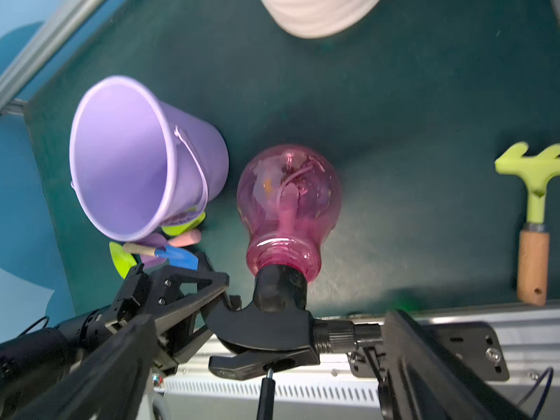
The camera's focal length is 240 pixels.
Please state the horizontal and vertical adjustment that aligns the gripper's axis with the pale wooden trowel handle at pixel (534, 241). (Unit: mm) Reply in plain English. To center the pale wooden trowel handle at pixel (534, 241) on the tool axis, the gripper moves 321 mm to the right and 79 mm down.
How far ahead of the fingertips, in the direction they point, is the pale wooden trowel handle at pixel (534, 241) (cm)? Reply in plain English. The forward offset of the pale wooden trowel handle at pixel (534, 241) from the gripper's fingertips along the tool axis is 16.4 cm.
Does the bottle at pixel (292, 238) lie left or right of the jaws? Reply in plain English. Measured against the claw, the bottle at pixel (292, 238) lies right.
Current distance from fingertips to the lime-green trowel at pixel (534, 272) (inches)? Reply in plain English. Measured at the fingertips, my distance to the lime-green trowel at pixel (534, 272) is 14.7 in.
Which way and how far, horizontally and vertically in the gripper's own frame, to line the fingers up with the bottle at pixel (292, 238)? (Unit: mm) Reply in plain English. To line the gripper up with the bottle at pixel (292, 238) in its own frame, it should move 30 mm to the right and 46 mm down.
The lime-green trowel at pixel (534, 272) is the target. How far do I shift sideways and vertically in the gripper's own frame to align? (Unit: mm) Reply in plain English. The in-plane displacement from the gripper axis to the lime-green trowel at pixel (534, 272) amounts to 323 mm to the right and 110 mm down.
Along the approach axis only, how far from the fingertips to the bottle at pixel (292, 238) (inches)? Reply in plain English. Ignoring sideways offset, the bottle at pixel (292, 238) is ahead of the fingertips along the gripper's pointing direction by 4.9 in.
